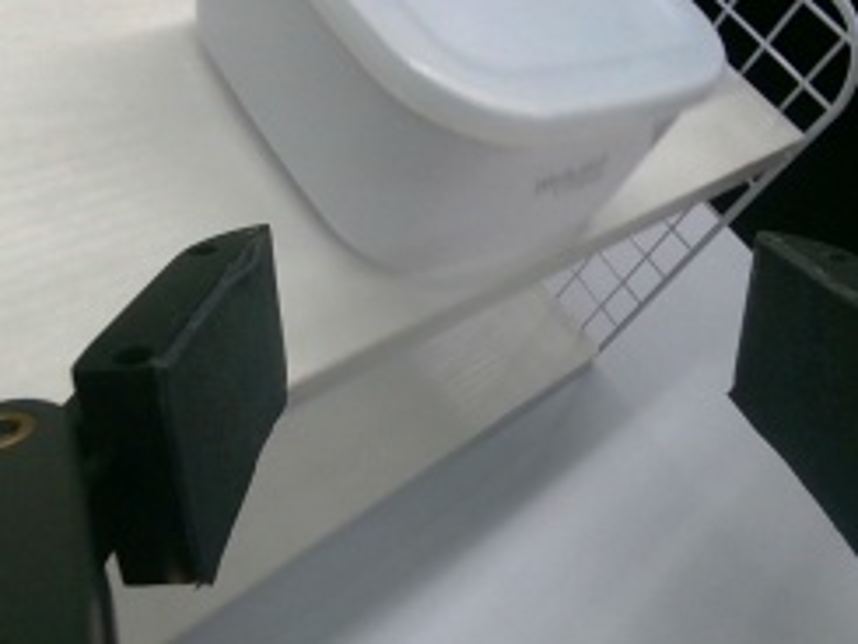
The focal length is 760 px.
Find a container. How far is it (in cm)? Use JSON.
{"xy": [464, 54], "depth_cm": 15.8}
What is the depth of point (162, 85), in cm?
21.3
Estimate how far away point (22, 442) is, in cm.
6.9
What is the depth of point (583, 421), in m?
0.464
